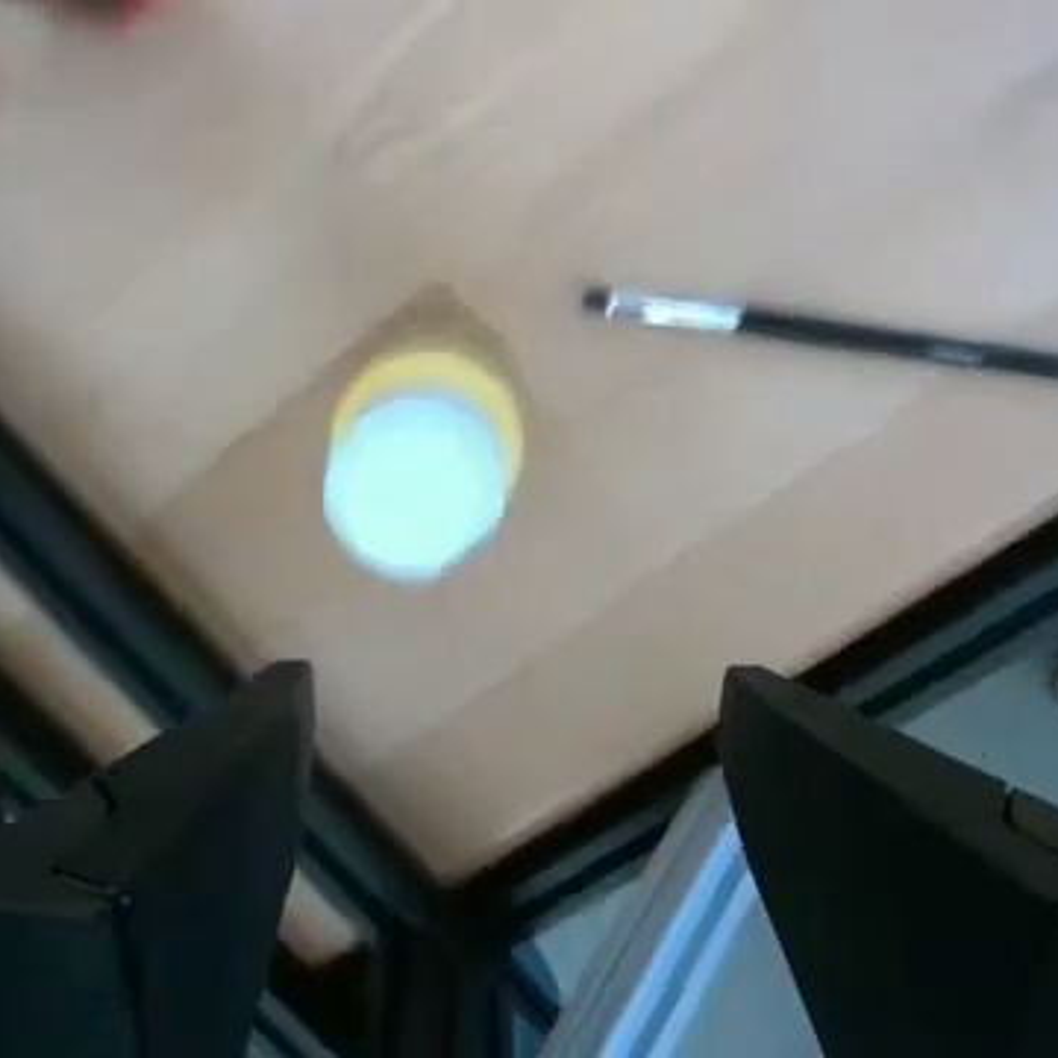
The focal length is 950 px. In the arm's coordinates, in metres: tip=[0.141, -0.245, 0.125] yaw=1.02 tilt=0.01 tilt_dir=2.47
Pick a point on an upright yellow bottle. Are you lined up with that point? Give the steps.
Upright yellow bottle: at (424, 474)
Spot straight below the gripper: (468, 432)
Offset right in the image ~ -0.010 m
Offset up in the image ~ 0.017 m, ignoring height (the point only appears below the landing spot because of the viewpoint)
Image right, in the arm's axes = (cos(yaw), sin(yaw)) = (cos(1.02), sin(1.02)) = (0.523, 0.852)
Image up, in the arm's axes = (-sin(yaw), cos(yaw)) = (-0.852, 0.523)
Move = offset right * image right + offset up * image up = -0.010 * (0.523, 0.852) + 0.017 * (-0.852, 0.523) = (-0.020, 0.000) m
Goal = tip + move = (0.141, -0.245) + (-0.020, 0.000) = (0.121, -0.245) m
Length of the move = sqrt((-0.020)**2 + 0.000**2) = 0.02000 m
Lined up (within 0.02 m)? 0.02000 >= 0.02, so no
